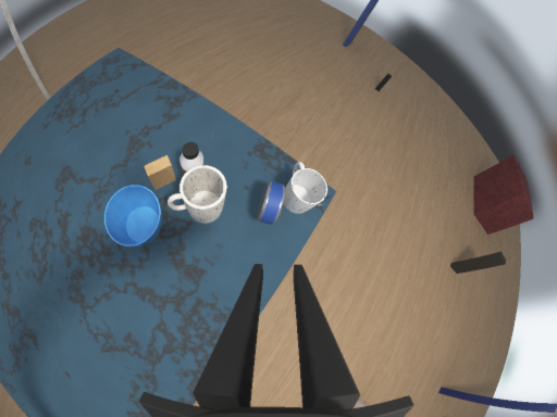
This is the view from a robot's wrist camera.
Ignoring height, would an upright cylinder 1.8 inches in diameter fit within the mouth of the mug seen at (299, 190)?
yep

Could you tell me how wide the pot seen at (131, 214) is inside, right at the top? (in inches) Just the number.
4.3

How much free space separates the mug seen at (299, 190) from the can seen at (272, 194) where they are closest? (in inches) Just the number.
0.4

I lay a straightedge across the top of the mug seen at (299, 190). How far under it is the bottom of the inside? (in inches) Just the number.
3.0

